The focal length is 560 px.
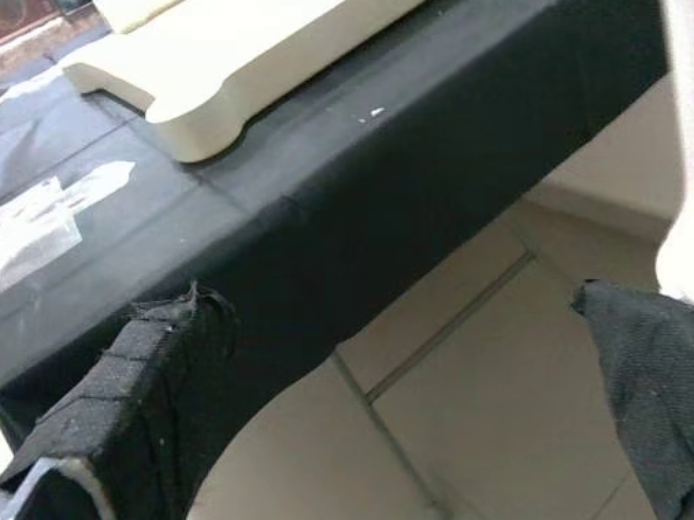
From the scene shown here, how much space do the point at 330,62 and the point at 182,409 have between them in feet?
1.226

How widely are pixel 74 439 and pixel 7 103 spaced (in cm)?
80.3

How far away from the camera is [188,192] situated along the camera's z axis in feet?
1.096

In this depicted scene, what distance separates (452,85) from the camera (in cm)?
32.3

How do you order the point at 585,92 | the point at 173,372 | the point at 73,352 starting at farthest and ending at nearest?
the point at 585,92
the point at 73,352
the point at 173,372

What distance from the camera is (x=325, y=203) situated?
0.300 meters

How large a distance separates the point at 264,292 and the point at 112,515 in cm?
23.3

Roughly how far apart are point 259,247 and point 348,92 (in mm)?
128

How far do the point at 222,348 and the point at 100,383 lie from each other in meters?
0.029

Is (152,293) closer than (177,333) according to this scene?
No

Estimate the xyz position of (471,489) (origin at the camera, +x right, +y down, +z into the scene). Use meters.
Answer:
(0.192, 0.354, 0.857)

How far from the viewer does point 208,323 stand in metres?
0.092

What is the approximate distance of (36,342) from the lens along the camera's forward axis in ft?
0.898

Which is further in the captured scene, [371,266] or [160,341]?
[371,266]

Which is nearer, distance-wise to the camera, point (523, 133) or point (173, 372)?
point (173, 372)

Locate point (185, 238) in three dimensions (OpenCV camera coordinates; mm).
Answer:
(-83, -11, 294)

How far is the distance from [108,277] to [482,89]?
9.23 inches

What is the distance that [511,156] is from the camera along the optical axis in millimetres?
352

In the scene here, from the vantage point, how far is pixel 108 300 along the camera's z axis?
0.907ft

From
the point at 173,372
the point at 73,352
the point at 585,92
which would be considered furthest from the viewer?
the point at 585,92

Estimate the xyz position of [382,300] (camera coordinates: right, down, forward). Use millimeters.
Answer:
(21, 24, 332)

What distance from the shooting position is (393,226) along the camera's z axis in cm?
32.4

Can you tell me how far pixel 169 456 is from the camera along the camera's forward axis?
7.6 cm
